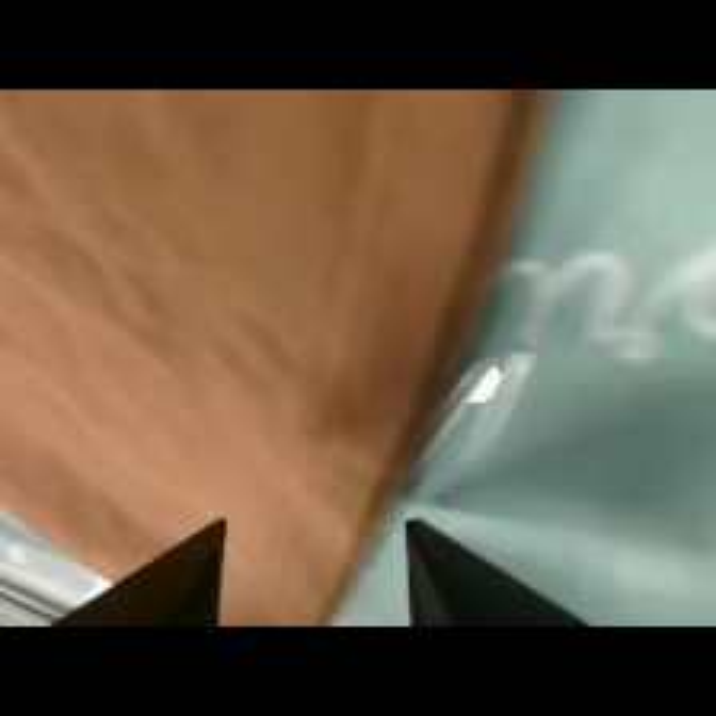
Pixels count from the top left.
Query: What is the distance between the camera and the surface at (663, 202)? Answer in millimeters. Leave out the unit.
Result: 112
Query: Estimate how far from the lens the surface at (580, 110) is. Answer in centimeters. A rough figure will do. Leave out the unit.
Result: 11
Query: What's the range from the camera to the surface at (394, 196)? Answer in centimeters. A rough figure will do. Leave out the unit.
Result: 13
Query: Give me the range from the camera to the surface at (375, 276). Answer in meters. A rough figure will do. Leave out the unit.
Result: 0.15
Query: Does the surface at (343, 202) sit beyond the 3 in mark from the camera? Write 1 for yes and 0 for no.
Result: 1
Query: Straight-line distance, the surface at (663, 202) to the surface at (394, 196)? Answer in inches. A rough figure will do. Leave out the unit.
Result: 2
